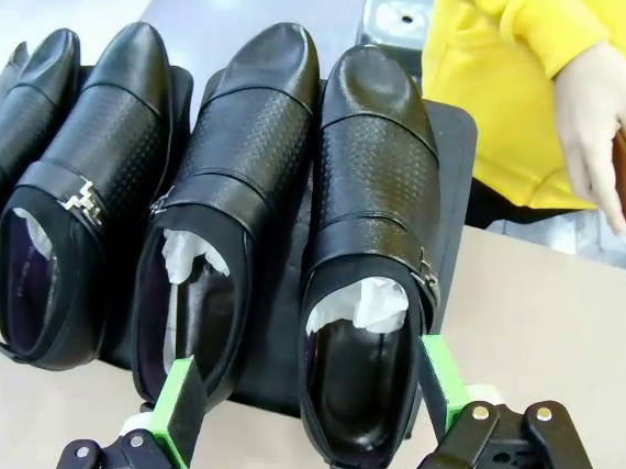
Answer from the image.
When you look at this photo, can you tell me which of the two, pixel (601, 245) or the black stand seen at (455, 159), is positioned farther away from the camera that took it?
pixel (601, 245)

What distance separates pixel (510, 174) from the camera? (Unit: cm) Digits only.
48.5

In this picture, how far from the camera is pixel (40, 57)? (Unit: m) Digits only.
0.274

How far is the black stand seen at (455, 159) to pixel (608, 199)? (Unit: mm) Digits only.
131

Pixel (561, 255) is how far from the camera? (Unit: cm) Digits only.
36.6

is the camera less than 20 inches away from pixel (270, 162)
Yep.

